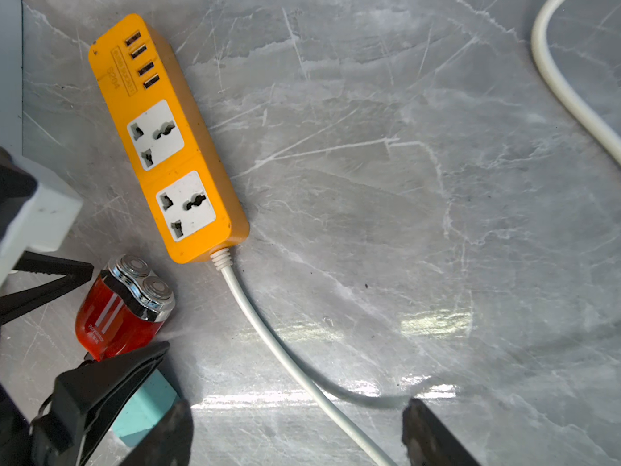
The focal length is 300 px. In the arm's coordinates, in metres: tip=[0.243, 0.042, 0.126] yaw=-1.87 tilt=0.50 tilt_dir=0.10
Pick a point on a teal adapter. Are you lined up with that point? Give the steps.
Teal adapter: pixel (147, 412)
Spot straight below the gripper: (334, 321)
Gap right in the image ≈ -0.123 m
Gap up in the image ≈ -0.057 m
Image right, in the arm's axes = (cos(yaw), sin(yaw)) = (cos(-1.87), sin(-1.87)) = (-0.295, -0.956)
Image up, in the arm's axes = (-sin(yaw), cos(yaw)) = (0.956, -0.295)
Move = gap right × image right + gap up × image up = -0.123 × (-0.295, -0.956) + (-0.057) × (0.956, -0.295) = (-0.018, 0.134) m
New position = tip + move = (0.243, 0.042) + (-0.018, 0.134) = (0.225, 0.176) m
Distance to move = √((-0.018)² + 0.134²) = 0.135 m
Lined up (within 0.02 m)? 0.135 ≥ 0.02, so no
